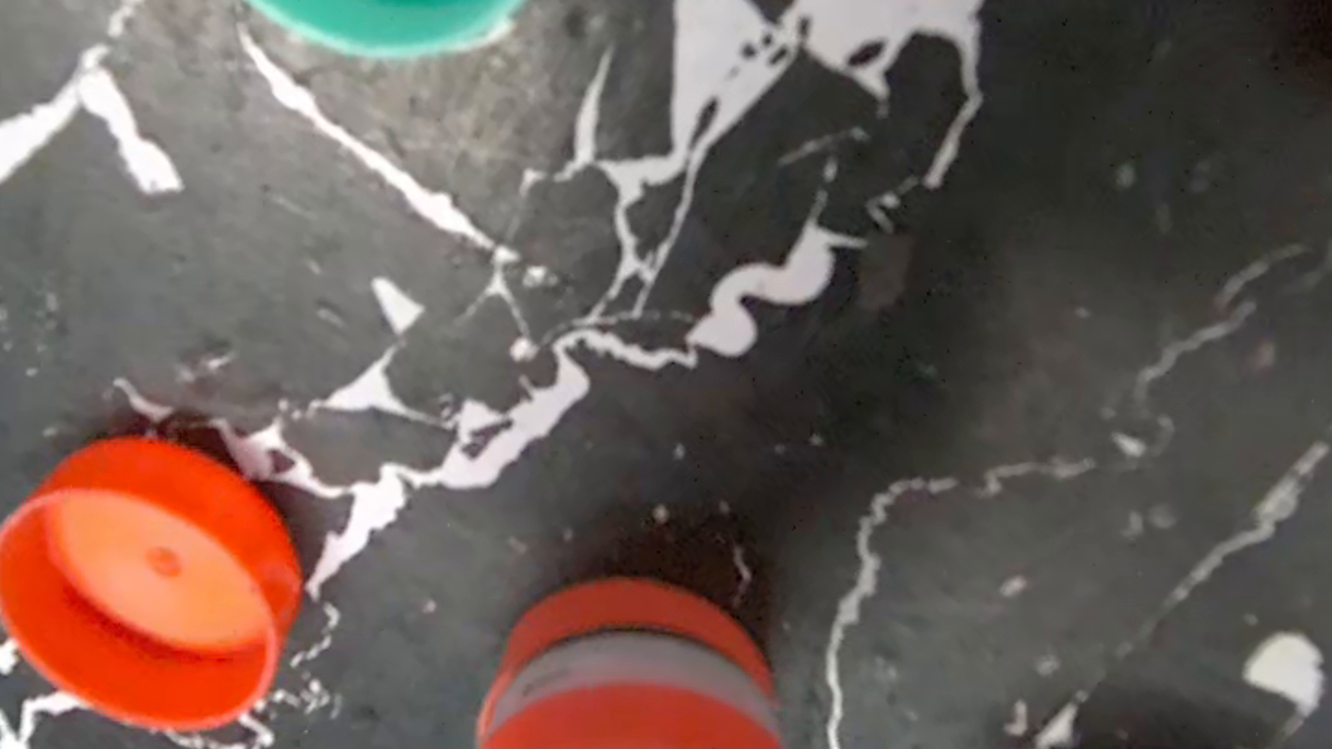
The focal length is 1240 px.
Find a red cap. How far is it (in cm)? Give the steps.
Location: (150, 581)
Opposite edges: (2, 523), (285, 636)
Size in pixels = √((285 - 2)² + (636 - 523)²) = 305 px
Physical size ≈ 2.6 cm
Depth = focal length × physical size / size in pixels = 1240 × 2.6 / 305 = 10.6 cm
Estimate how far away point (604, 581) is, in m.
0.110
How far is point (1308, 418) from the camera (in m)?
0.094
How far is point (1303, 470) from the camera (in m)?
0.096
